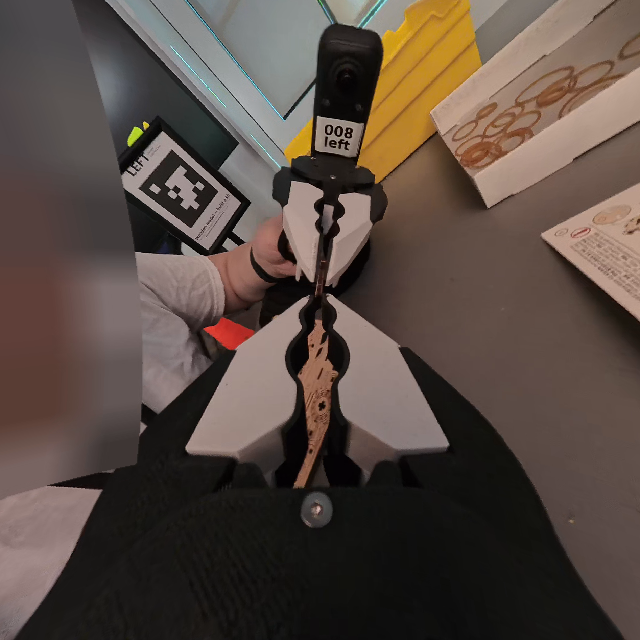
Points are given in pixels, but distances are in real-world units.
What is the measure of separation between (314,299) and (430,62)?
1.170 feet

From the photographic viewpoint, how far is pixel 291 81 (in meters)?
2.243

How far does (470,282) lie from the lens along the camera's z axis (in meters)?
0.201

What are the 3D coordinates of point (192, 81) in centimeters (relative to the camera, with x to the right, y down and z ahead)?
(-95.6, -179.5, 206.2)

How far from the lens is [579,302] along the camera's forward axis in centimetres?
14.6

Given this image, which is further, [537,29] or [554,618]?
[537,29]

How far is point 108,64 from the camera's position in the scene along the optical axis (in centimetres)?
101.2

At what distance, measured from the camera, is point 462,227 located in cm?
23.7

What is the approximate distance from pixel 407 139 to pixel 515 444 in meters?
0.382

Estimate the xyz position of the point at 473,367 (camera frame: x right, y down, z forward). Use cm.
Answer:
(9.5, 2.9, 16.7)

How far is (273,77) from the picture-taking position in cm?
223.8

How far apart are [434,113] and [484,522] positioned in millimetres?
410

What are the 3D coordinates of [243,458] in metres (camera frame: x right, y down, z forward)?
(-0.018, 0.032, 0.064)

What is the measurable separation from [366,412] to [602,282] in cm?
14.9

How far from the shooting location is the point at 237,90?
7.380 feet

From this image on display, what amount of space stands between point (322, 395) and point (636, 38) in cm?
37.5

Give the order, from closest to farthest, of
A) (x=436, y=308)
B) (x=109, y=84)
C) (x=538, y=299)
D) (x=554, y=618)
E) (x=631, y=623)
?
(x=554, y=618), (x=631, y=623), (x=538, y=299), (x=436, y=308), (x=109, y=84)

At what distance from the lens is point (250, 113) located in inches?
92.69

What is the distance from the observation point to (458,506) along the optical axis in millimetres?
50

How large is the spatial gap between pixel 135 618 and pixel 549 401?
0.551ft

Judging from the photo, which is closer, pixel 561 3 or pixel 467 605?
pixel 467 605

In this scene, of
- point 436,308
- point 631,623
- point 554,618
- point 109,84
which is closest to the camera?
point 554,618

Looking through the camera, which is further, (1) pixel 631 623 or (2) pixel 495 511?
(1) pixel 631 623
